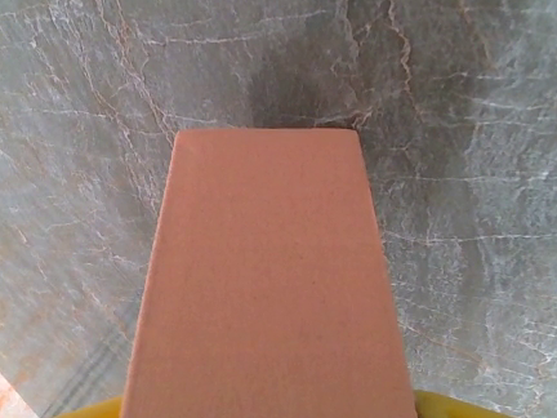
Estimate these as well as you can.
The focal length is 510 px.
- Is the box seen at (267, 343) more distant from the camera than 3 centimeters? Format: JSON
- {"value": true}
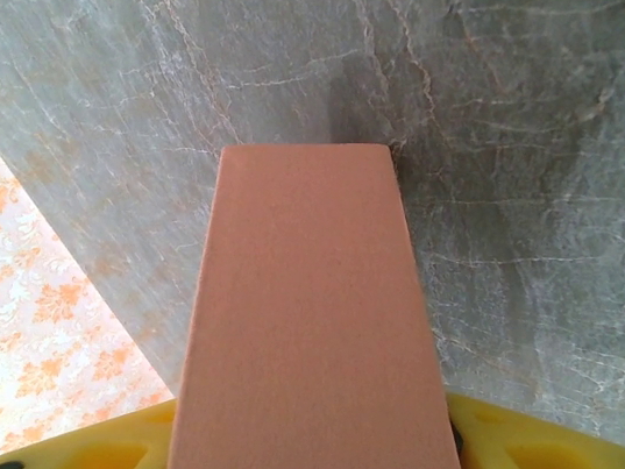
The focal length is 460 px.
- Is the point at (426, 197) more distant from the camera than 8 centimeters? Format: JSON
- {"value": true}
